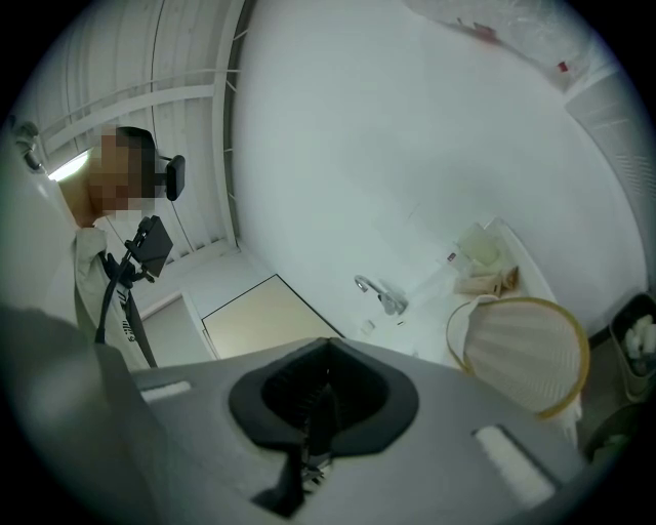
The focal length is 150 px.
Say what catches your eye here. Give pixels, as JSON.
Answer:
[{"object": "crumpled clear plastic bag", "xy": [481, 259]}]

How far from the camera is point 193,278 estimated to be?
1663 millimetres

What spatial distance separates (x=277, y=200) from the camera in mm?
996

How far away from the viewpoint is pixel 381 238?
61.0 centimetres

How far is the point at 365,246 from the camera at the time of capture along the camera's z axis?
0.685 m

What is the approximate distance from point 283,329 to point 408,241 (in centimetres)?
126.8

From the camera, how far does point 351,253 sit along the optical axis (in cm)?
76.8

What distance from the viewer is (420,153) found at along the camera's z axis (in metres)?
0.371

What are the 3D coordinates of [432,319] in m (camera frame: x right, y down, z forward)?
(0.319, 0.183, 0.419)

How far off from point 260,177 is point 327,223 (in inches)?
27.21

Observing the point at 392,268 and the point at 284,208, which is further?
the point at 284,208

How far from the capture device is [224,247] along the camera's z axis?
2031 millimetres

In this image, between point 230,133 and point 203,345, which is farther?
point 203,345

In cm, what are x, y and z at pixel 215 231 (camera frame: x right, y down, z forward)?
(-157.1, -41.0, 183.8)

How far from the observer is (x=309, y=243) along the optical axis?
97.6 centimetres

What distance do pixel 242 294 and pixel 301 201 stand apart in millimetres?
1186

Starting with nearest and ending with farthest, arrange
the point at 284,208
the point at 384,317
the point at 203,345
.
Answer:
1. the point at 384,317
2. the point at 284,208
3. the point at 203,345

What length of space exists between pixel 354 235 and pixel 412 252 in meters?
0.269
